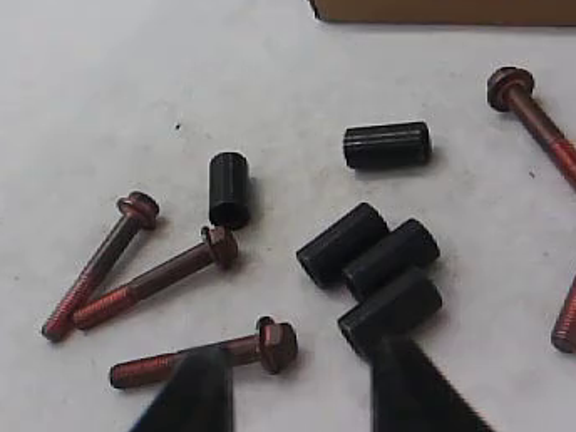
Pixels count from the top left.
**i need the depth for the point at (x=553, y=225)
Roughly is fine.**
28cm

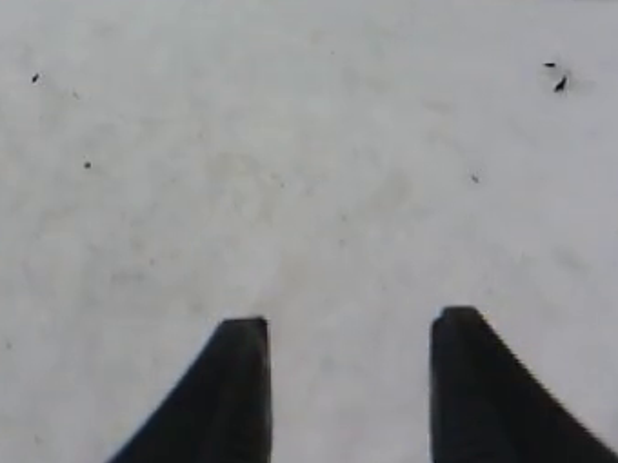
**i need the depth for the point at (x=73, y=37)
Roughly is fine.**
36cm

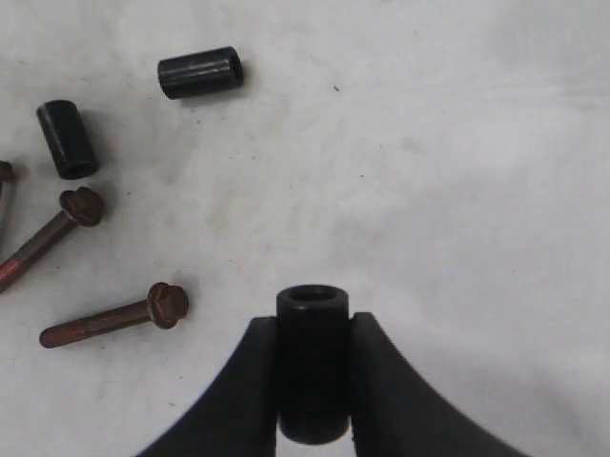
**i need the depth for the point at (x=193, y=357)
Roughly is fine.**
21cm

